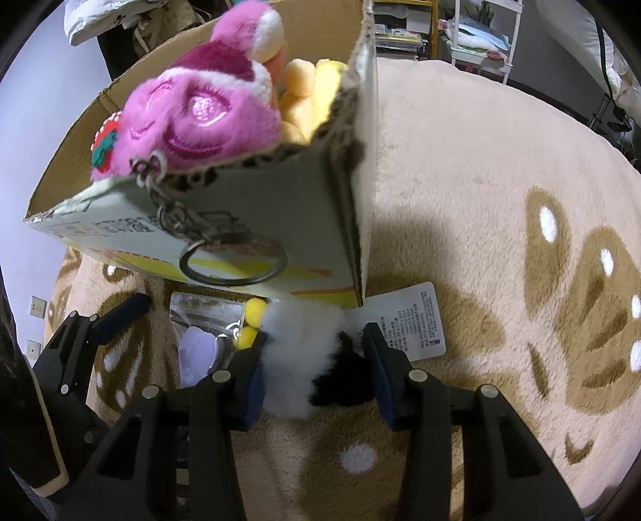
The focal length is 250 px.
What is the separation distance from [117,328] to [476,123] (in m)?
0.332

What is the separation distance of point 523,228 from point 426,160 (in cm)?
8.3

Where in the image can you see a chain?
(232, 261)

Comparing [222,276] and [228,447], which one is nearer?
[228,447]

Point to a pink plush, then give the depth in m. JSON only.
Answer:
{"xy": [192, 116], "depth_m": 0.038}

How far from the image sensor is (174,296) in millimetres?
138

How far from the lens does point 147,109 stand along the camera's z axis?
1.43 inches

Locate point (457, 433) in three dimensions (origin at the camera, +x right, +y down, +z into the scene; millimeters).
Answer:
(74, 90, 94)

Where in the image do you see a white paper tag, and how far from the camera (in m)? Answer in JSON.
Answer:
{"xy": [416, 320], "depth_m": 0.121}

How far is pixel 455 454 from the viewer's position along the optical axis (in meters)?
0.090

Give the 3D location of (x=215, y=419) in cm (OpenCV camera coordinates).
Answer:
(-3.0, 4.4, 5.6)

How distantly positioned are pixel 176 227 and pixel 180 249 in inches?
0.83

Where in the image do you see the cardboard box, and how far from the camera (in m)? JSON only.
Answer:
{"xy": [256, 209], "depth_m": 0.038}

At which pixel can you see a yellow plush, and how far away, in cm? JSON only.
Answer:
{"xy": [304, 92], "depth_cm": 7.3}

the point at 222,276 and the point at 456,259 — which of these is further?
the point at 456,259

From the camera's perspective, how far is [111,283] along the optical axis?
0.175 metres

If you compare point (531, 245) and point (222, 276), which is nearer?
point (222, 276)

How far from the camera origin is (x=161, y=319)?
0.504ft

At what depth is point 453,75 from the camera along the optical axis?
0.190 meters

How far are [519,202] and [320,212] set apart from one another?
16.9 cm

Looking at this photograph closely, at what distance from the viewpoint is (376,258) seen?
0.137 meters

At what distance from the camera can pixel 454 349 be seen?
0.112 metres
